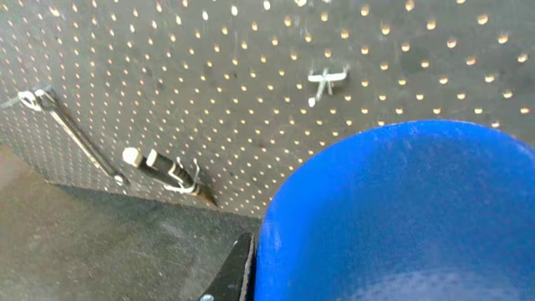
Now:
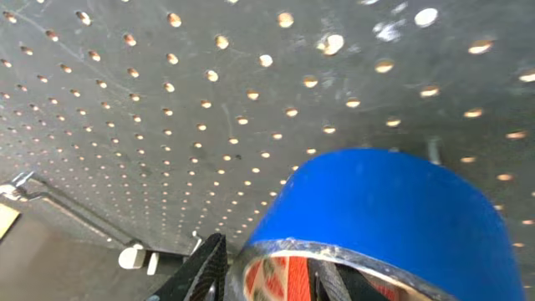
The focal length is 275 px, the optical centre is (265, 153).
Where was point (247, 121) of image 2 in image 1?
[246, 46]
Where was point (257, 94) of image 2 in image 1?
[257, 26]
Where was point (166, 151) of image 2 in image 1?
[184, 69]
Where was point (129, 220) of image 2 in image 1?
[123, 146]
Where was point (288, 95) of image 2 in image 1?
[274, 29]
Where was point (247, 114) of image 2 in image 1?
[248, 40]
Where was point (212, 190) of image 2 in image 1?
[208, 108]
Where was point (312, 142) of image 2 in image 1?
[283, 65]
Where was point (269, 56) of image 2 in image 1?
[268, 2]
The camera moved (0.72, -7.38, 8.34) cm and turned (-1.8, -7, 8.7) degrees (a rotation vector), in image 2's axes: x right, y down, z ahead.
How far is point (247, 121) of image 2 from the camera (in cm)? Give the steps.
Same point in image 1: (246, 46)
Lens distortion: small
With the camera's turn undone = (246, 46) rotated by (1.8, 7, -8.7) degrees = (263, 38)
Shift in y = 38 − 121 = -83 px
Pixels from centre = 38 − 153 = -115 px
Depth = (focal length × move down − pixels from centre × move ahead) / shift = (275 × (-7.38) − (-115) × 8.34) / (-83) = (-2029.5 − (-959.1)) / (-83) = -1070.4 / (-83) = 12.9 cm
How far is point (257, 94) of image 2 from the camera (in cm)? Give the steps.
Same point in image 1: (257, 26)
Lens distortion: small
With the camera's turn undone = (257, 26) rotated by (1.8, 7, -8.7) degrees = (271, 16)
Shift in y = 16 − 94 = -78 px
Pixels from centre = 16 − 153 = -137 px
Depth = (focal length × move down − pixels from centre × move ahead) / shift = (275 × (-7.38) − (-137) × 8.34) / (-78) = (-2029.5 − (-1142.58)) / (-78) = -886.92 / (-78) = 11.4 cm
